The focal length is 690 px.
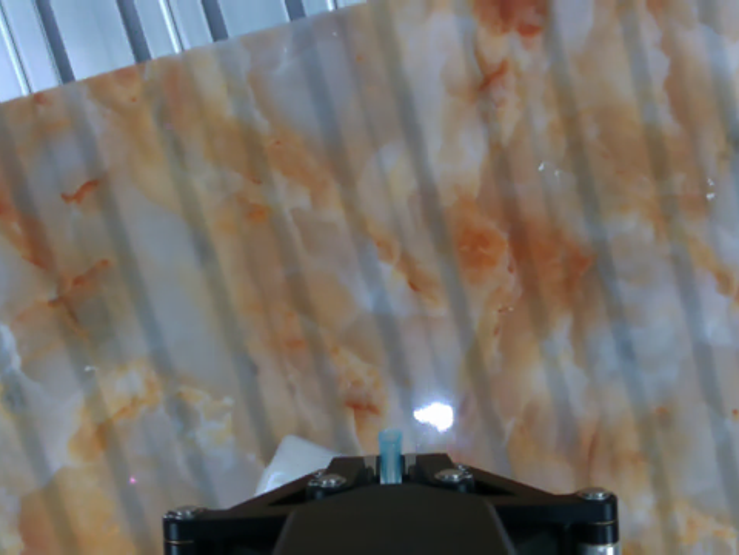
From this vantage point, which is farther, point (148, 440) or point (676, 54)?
point (148, 440)

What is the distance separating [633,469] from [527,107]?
0.668ft

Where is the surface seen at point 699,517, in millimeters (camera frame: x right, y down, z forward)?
(183, 133, 379)

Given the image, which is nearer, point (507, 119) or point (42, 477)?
point (507, 119)

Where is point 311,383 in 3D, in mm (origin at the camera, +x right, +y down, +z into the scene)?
(-31, 56, 372)

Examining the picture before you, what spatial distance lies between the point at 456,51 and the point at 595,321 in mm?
157

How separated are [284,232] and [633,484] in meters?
0.234

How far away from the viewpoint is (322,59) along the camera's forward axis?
0.351 m

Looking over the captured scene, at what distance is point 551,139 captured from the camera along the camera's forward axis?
35.5 centimetres

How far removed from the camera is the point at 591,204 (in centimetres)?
35.9

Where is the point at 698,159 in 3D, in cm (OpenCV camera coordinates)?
(17.0, -6.1, 35.5)

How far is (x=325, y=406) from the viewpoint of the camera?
373 mm

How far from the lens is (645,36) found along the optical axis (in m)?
0.348

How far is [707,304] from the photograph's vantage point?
365 millimetres

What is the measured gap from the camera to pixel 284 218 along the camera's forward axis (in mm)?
361

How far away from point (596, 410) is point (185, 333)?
0.733 feet

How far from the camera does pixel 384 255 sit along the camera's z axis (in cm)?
36.3

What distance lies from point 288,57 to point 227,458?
0.693 feet

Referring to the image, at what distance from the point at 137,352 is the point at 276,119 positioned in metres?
0.141

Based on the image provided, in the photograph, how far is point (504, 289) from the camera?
0.365 metres
